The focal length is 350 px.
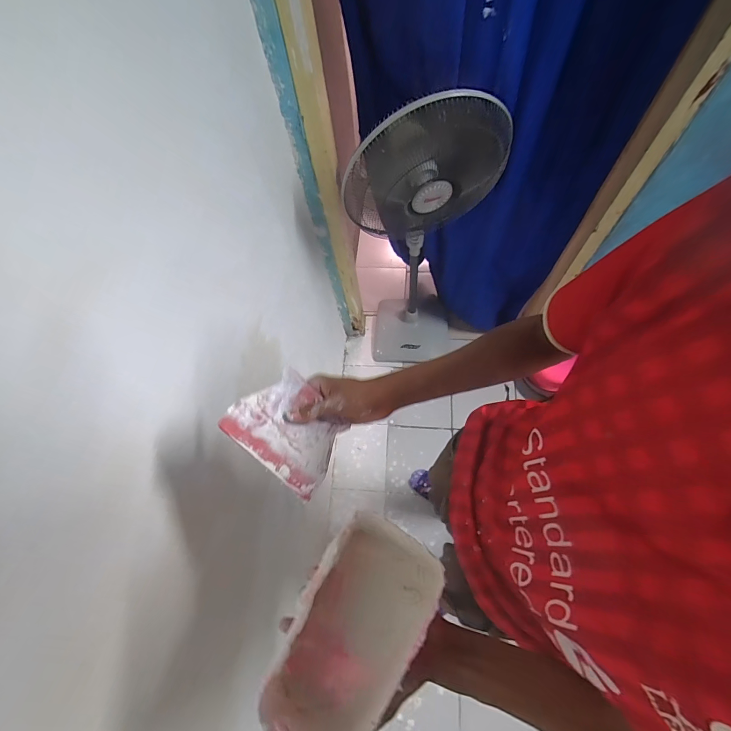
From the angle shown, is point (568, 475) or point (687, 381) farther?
point (568, 475)

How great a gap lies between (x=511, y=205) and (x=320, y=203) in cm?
80.3

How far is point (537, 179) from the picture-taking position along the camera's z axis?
132.5cm

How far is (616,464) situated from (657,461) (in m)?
0.029

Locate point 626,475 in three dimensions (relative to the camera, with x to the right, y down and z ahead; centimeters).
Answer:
(17.6, 7.4, 23.5)

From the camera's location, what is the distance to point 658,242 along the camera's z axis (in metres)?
0.224

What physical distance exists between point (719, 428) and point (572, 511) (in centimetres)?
13.8

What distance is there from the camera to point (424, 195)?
0.937 meters

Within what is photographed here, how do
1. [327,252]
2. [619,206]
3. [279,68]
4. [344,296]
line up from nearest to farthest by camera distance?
1. [279,68]
2. [619,206]
3. [327,252]
4. [344,296]

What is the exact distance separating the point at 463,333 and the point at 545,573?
1796 mm

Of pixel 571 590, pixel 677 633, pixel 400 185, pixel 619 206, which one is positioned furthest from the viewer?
pixel 619 206

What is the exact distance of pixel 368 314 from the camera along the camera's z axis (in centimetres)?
211.0

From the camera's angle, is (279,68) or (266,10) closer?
(266,10)

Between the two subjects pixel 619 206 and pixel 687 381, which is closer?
pixel 687 381

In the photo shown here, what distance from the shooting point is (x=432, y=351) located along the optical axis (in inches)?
77.03

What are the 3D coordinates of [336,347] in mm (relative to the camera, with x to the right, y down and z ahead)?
(-173, -103, 2018)

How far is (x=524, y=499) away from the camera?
34.4cm

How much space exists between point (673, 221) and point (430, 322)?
5.916 ft

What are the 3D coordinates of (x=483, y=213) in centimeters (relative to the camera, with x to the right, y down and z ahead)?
(47.7, -61.8, 141.2)

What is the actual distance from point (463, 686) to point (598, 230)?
1.404 meters

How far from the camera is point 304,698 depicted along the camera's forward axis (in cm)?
34.5

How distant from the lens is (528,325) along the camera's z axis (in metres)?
0.468

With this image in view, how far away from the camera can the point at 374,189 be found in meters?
0.954
